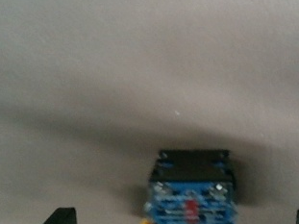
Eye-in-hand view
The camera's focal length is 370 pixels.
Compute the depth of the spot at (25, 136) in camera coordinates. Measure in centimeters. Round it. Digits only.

18

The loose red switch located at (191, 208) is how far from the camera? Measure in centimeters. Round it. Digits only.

15

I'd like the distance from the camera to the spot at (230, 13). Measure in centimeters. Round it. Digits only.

14

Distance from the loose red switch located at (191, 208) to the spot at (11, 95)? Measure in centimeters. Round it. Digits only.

9

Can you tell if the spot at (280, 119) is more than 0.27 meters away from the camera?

no

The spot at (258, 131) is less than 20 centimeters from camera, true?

yes

